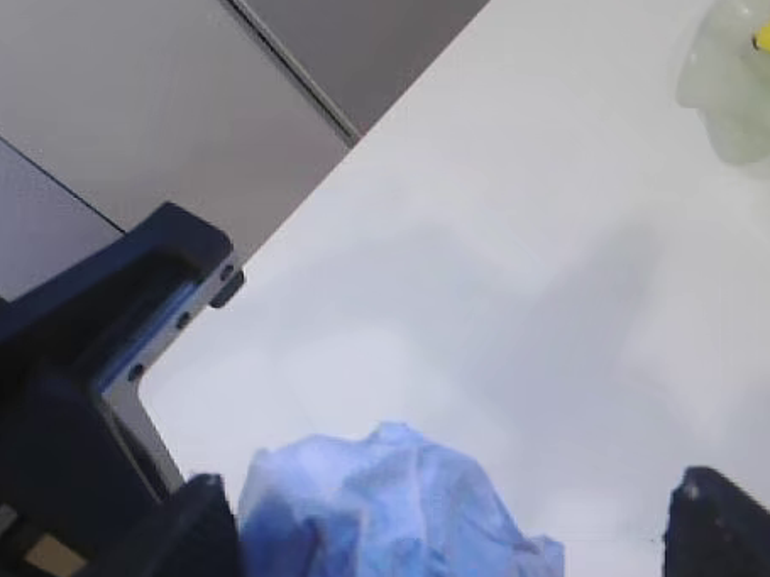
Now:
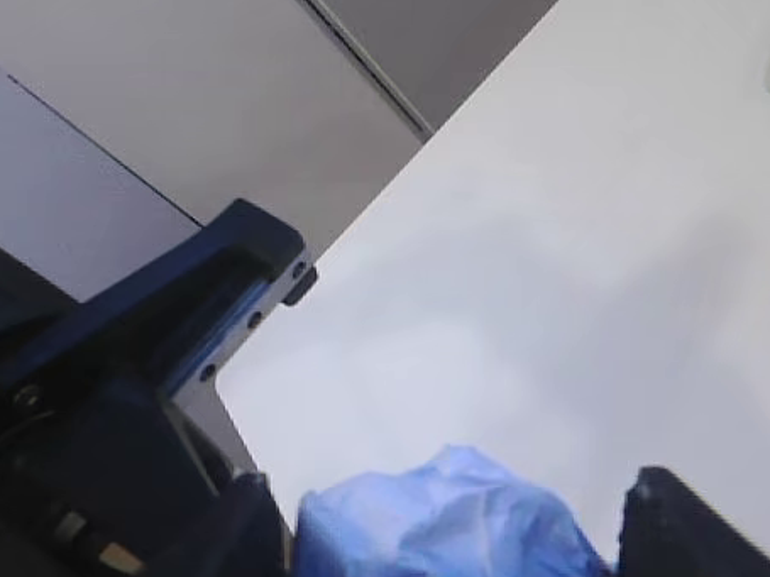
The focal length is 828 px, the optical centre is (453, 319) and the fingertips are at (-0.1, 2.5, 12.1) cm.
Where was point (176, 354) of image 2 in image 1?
[104, 353]
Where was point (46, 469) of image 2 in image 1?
out of view
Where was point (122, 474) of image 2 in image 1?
[59, 470]
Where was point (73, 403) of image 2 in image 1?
[2, 400]
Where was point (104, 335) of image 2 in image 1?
[32, 333]
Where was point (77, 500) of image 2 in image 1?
[7, 494]
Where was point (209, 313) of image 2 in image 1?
[136, 314]
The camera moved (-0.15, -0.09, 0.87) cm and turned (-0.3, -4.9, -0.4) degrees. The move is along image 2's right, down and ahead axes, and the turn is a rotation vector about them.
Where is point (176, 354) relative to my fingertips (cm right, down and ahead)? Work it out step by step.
Same point in image 1: (104, 353)
Lens distortion: small
Without the rotation = (104, 353) rotated by (0.3, 4.9, 0.4) degrees = (185, 346)
Disparity in x = 185 - 176 = 9 px, too small to triangulate
Estimated depth ~ 19.4 cm
Right of the camera = (x - centre x) * depth / focal length = (176 - 453) * 19.4 / 828 = -6.5 cm
Down from the camera = (y - centre y) * depth / focal length = (354 - 319) * 19.4 / 828 = 0.8 cm
Offset = (right, down, depth) - fingertips = (-6.5, 0.8, 19.4) - (-0.1, 2.5, 12.1) = (-6.4, -1.7, 7.3) cm
Would the fingertips close on that exact spot? no
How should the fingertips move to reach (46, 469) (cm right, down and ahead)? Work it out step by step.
Same point in image 1: out of view, so can't triangulate
Estimated depth ~ 16.9 cm
Right of the camera = (x - centre x) * depth / focal length = (46 - 453) * 16.9 / 828 = -8.3 cm
Down from the camera = (y - centre y) * depth / focal length = (469 - 319) * 16.9 / 828 = 3.1 cm
Offset = (right, down, depth) - fingertips = (-8.3, 3.1, 16.9) - (-0.1, 2.5, 12.1) = (-8.2, 0.6, 4.8) cm
Would the fingertips close on that exact spot? no
